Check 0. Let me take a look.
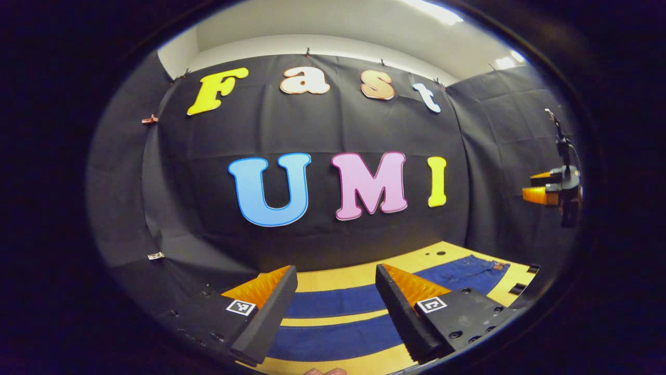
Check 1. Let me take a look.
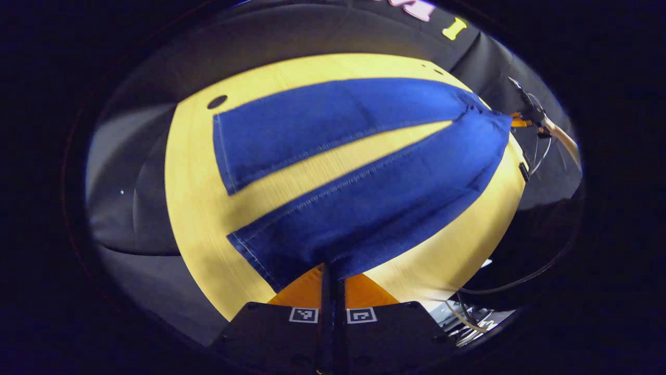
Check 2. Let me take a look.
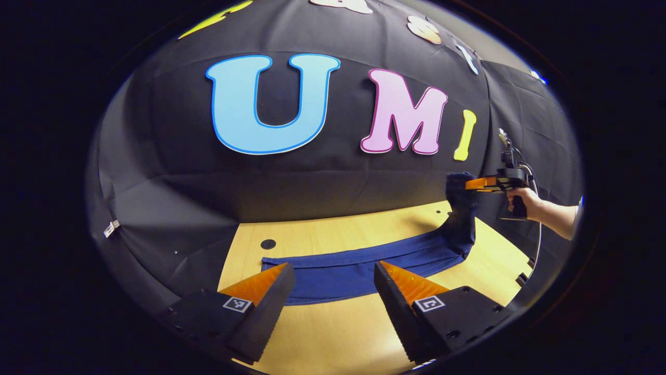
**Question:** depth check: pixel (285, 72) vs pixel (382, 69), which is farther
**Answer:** pixel (382, 69)

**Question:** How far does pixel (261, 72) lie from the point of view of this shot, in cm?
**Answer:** approximately 28.0 centimeters

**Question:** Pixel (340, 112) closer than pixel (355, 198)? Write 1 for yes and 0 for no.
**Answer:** 1

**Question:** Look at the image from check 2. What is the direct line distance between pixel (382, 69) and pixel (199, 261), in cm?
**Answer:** approximately 91.2 centimeters

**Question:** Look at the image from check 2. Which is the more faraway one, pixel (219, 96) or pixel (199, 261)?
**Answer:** pixel (199, 261)

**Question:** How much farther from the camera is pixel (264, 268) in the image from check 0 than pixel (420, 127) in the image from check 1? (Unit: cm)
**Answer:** 45.1 centimeters

